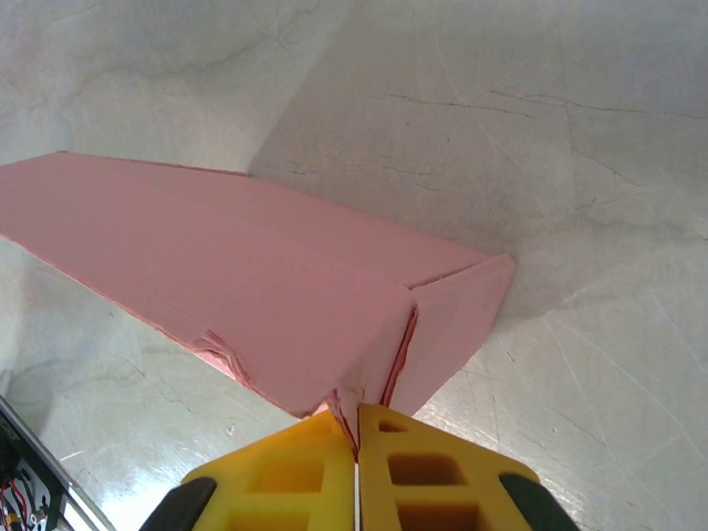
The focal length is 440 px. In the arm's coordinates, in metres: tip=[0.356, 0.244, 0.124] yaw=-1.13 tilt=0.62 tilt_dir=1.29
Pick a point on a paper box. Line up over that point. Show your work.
Paper box: pixel (318, 301)
Spot straight below the gripper: (409, 386)
Gap right in the image ≈ -0.010 m
Gap up in the image ≈ 0.027 m
Image right, in the arm's axes = (cos(yaw), sin(yaw)) = (cos(-1.13), sin(-1.13)) = (0.427, -0.904)
Image up, in the arm's axes = (-sin(yaw), cos(yaw)) = (0.904, 0.427)
Move = gap right · image right + gap up · image up = -0.010 · (0.427, -0.904) + 0.027 · (0.904, 0.427) = (0.020, 0.021) m
Target = tip + move = (0.356, 0.244) + (0.020, 0.021) = (0.376, 0.265) m
Length of the move = √(0.020² + 0.021²) = 0.029 m
Lined up already (within 0.02 m)? 0.029 ≥ 0.02, so no
